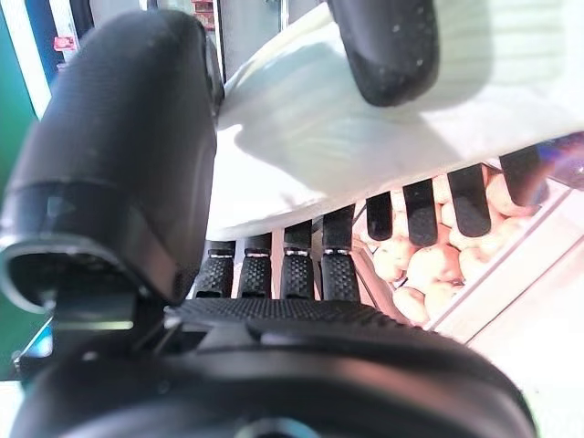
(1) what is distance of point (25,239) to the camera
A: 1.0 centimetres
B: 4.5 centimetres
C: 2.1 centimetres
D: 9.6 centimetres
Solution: B
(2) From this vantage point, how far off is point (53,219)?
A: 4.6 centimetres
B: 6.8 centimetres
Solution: A
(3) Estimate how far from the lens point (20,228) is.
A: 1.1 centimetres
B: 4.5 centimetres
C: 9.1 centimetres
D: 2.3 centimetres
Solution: B
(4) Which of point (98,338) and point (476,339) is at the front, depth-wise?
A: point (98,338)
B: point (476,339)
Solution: A
